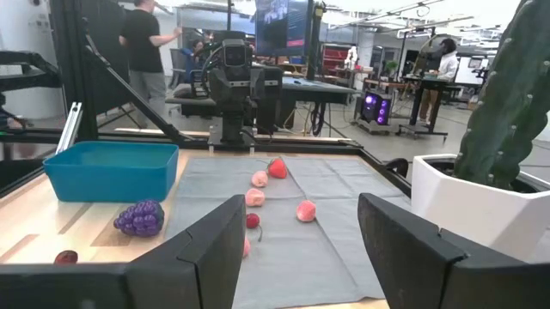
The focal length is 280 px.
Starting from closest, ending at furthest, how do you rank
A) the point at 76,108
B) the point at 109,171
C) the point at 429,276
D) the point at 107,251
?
the point at 429,276
the point at 107,251
the point at 109,171
the point at 76,108

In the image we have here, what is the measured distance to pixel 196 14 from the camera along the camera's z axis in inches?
167.73

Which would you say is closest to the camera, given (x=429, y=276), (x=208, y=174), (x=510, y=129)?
(x=429, y=276)

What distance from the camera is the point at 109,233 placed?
1.244ft

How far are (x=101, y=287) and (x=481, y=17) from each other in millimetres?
5413

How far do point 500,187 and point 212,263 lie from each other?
368mm

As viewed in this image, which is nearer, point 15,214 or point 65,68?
point 15,214

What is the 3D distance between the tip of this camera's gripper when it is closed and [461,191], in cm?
26.2

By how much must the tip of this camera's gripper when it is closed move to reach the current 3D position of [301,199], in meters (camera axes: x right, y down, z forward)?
(0.038, 0.063, 0.411)

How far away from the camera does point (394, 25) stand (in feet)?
14.34

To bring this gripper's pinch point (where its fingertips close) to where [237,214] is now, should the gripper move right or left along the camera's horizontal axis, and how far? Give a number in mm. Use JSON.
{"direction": "left", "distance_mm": 22}

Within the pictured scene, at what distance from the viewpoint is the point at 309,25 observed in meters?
0.98

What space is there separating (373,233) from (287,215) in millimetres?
377

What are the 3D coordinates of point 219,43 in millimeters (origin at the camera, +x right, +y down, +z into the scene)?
(-116, -233, 576)

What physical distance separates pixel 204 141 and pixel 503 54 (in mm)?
630

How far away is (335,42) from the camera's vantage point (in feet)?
15.06

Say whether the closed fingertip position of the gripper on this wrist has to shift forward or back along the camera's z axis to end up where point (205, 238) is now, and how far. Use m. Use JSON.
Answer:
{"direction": "back", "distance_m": 0.040}

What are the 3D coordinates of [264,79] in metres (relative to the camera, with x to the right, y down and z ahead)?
(-0.023, -0.156, 0.569)

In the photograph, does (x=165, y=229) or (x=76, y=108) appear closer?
(x=165, y=229)

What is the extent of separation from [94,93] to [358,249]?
2.375 feet

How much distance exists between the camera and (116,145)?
1.782ft

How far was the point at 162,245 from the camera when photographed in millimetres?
66

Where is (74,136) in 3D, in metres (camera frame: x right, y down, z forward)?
(-0.464, -0.044, 0.639)

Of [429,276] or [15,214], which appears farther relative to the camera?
[15,214]

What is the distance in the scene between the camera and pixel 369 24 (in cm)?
441.6

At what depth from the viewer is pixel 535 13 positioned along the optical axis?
0.26 metres

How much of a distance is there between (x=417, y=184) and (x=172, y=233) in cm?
33.9
